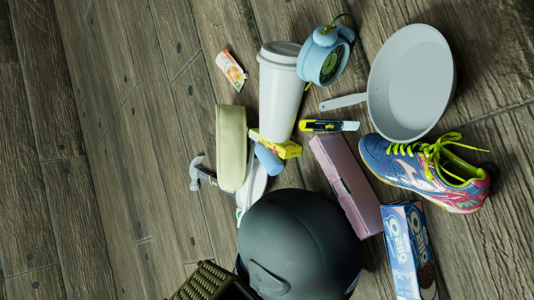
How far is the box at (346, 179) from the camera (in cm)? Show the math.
Edge pixels: (321, 134), (376, 234)
Physical size across the line of sight ≈ 23.8 cm
Size in pixels = √((376 - 321)² + (234 - 134)²) = 114 px
Focal length ≈ 380 px
Distance = focal length × physical size / size in pixels = 380 × 23.8 / 114 = 79.3 cm
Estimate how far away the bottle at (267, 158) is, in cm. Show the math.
Edge pixels: (255, 141), (277, 175)
Physical size across the line of sight ≈ 10.9 cm
Size in pixels = √((277 - 255)² + (175 - 141)²) = 40 px
Distance = focal length × physical size / size in pixels = 380 × 10.9 / 40 = 103.5 cm
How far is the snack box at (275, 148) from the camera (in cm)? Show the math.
Edge pixels: (248, 134), (301, 154)
Physical size across the line of sight ≈ 14.6 cm
Size in pixels = √((301 - 248)² + (154 - 134)²) = 57 px
Distance = focal length × physical size / size in pixels = 380 × 14.6 / 57 = 97.3 cm
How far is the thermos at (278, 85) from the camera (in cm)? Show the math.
Edge pixels: (279, 40), (283, 142)
Physical size across the line of sight ≈ 24.1 cm
Size in pixels = √((283 - 279)² + (142 - 40)²) = 102 px
Distance = focal length × physical size / size in pixels = 380 × 24.1 / 102 = 89.8 cm
